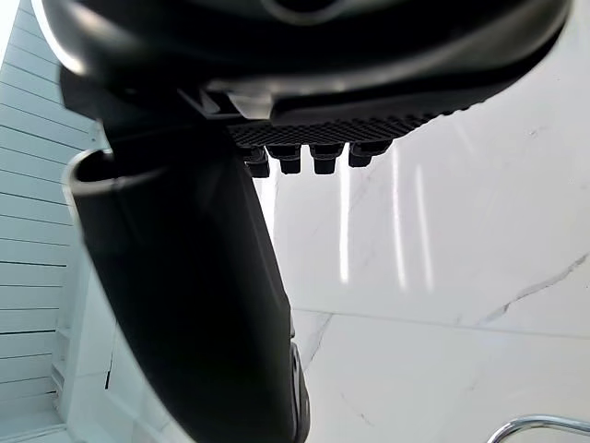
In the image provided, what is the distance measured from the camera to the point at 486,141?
0.629 meters

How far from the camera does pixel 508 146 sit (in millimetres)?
600

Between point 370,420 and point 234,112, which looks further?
point 370,420

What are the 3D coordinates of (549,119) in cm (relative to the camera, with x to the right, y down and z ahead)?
(50.4, -21.5, 56.2)

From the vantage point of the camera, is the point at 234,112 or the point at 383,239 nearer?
the point at 234,112

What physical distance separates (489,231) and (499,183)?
10.6 centimetres

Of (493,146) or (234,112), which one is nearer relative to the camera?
(234,112)

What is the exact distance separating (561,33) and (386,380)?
86.0cm

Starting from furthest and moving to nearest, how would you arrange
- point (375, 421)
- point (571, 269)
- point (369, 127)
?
1. point (375, 421)
2. point (571, 269)
3. point (369, 127)

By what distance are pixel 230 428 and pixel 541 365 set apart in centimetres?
68.1

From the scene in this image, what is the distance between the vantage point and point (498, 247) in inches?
23.01

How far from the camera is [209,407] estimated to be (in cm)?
5.9

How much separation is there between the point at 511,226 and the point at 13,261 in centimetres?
246.3

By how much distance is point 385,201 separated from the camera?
0.760m

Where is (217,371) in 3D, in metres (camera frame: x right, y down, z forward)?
(-0.017, 0.029, 0.056)

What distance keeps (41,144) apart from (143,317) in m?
2.240

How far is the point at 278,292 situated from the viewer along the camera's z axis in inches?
2.58

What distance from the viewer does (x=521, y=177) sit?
577 mm

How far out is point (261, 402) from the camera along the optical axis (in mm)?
62

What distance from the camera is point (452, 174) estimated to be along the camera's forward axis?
663 millimetres

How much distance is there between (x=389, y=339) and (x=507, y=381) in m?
0.240

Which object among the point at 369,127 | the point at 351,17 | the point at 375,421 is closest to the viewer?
the point at 351,17

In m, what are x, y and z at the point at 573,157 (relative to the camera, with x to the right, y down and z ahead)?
(0.522, -0.130, 0.530)
